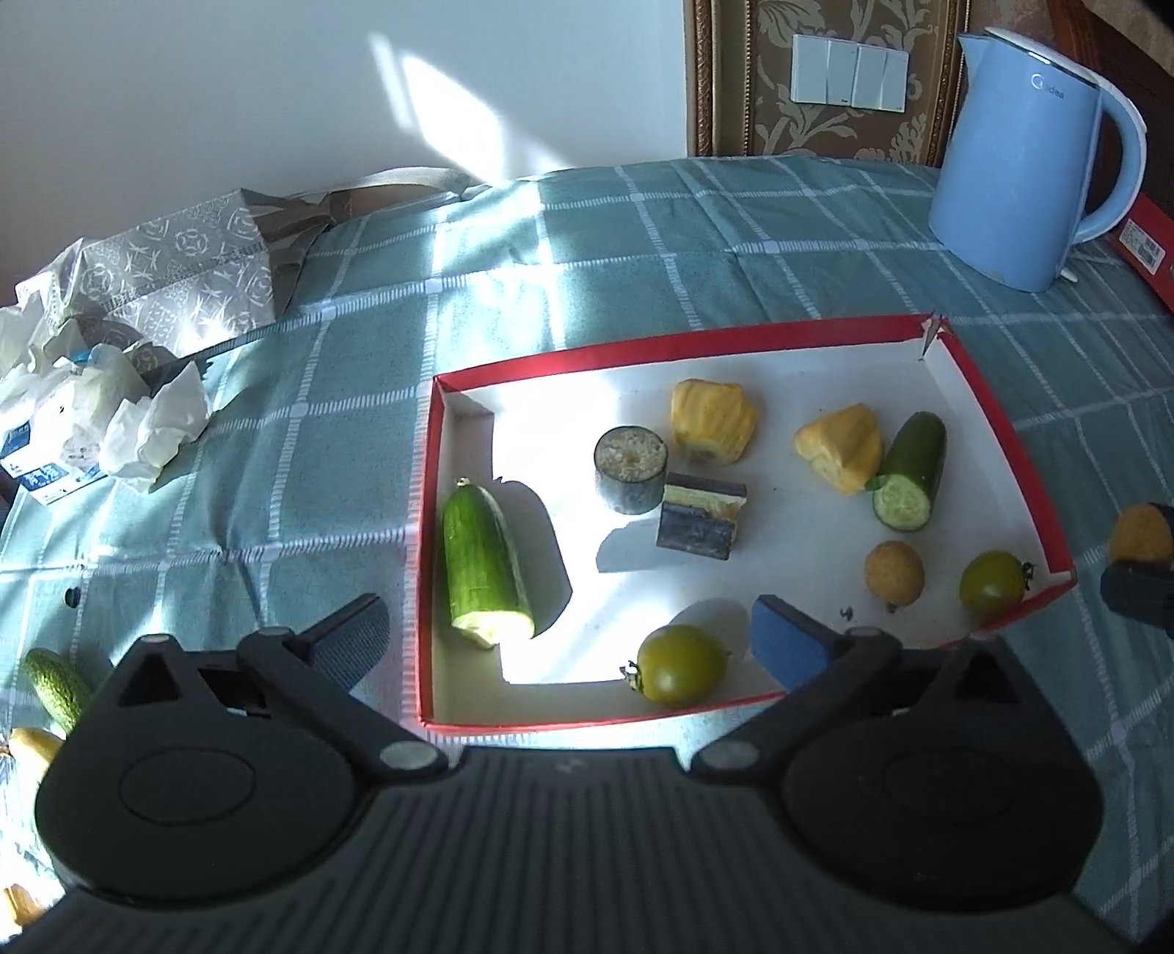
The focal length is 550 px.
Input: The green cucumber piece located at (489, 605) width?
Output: about 0.030 m
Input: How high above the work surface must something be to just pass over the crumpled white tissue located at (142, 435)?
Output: about 0.057 m
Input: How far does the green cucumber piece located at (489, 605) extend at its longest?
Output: about 0.074 m
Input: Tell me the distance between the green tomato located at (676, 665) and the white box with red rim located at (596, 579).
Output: about 0.066 m
